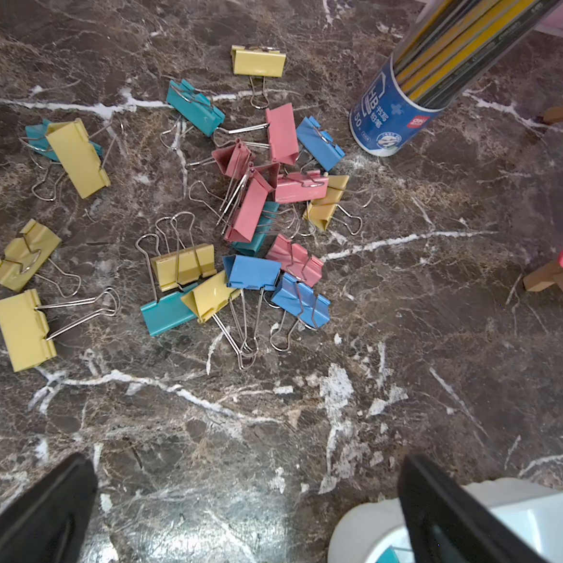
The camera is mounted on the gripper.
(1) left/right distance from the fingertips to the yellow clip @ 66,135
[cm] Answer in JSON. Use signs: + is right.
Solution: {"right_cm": -13.1}
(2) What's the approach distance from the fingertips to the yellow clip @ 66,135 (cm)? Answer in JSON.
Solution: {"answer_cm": 19.5}
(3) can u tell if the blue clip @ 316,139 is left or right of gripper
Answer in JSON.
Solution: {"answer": "right"}
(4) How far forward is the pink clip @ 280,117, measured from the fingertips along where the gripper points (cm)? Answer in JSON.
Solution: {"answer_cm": 28.9}
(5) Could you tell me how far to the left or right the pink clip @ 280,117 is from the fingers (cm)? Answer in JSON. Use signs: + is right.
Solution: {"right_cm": 3.4}
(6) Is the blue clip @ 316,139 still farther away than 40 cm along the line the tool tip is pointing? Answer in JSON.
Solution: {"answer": false}
